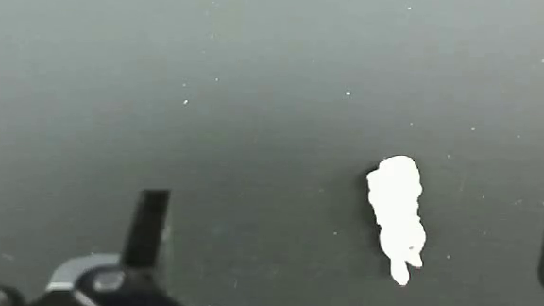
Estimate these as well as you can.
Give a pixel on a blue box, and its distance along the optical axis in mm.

not in the image

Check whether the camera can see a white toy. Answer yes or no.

yes

